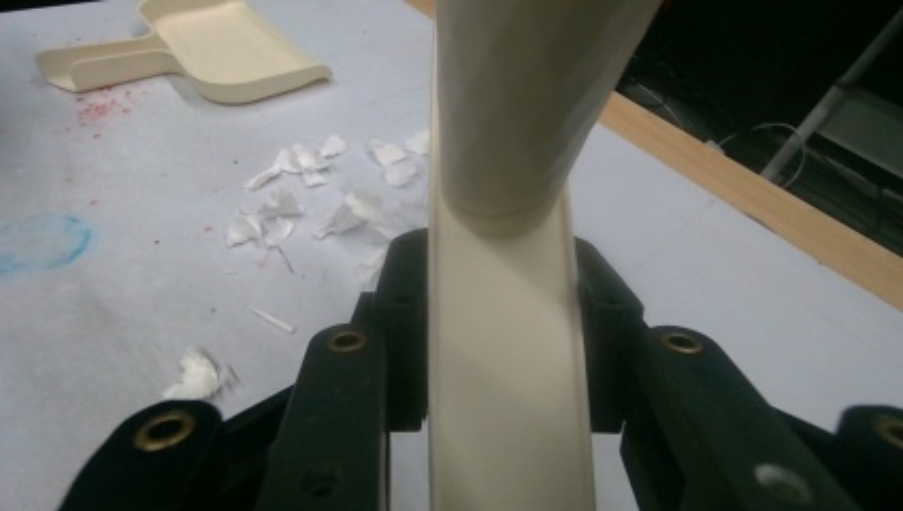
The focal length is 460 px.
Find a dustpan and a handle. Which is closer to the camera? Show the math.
Dustpan: pixel (211, 43), depth ≈ 41.0 cm
Handle: pixel (84, 69), depth ≈ 33.4 cm
Comparison: 33.4 < 41.0
Closer to the camera: handle
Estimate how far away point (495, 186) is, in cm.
8.4
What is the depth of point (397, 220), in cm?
29.6
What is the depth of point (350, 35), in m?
0.452
